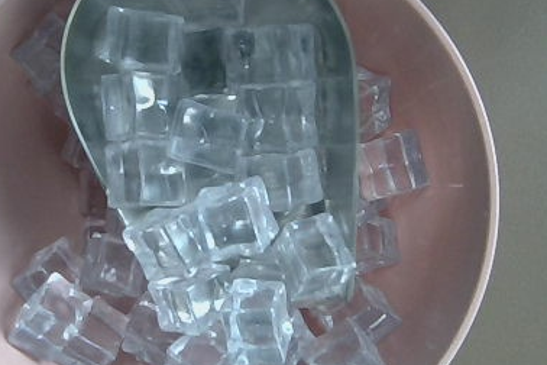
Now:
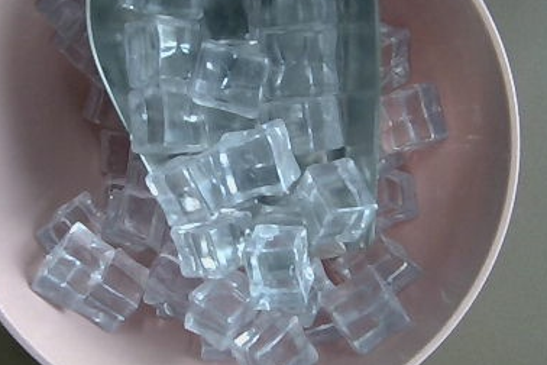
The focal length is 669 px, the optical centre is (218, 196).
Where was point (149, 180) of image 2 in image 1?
[126, 236]
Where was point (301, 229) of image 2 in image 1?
[280, 285]
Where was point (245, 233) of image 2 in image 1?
[224, 286]
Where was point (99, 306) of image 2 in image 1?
[76, 356]
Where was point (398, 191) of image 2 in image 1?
[379, 238]
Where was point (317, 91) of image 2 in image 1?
[295, 147]
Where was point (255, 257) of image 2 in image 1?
[232, 315]
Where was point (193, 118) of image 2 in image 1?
[170, 170]
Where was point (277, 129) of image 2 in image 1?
[254, 188]
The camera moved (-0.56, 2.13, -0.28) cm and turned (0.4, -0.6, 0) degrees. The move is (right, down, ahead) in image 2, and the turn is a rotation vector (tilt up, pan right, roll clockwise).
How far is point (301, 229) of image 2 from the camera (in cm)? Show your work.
In image 1: (280, 285)
Lens distortion: small
Corrected for the turn = (280, 285) rotated by (-0.4, 0.6, 0) degrees = (287, 290)
Shift in y = 290 - 229 = 61 px
Pixels from centre = 290 - 196 = 94 px
Depth = (focal length * move down - pixels from centre * move ahead) / shift = (669 * 2.13 - 94 * (-0.28)) / 61 = (1424.97 - (-26.32)) / 61 = 1451.29 / 61 = 23.8 cm
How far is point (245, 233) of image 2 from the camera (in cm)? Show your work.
In image 1: (224, 286)
Lens distortion: small
Corrected for the turn = (224, 286) rotated by (-0.4, 0.6, 0) degrees = (231, 291)
Shift in y = 291 - 233 = 58 px
Pixels from centre = 291 - 196 = 95 px
Depth = (focal length * move down - pixels from centre * move ahead) / shift = (669 * 2.13 - 95 * (-0.28)) / 58 = (1424.97 - (-26.6)) / 58 = 1451.57 / 58 = 25.0 cm
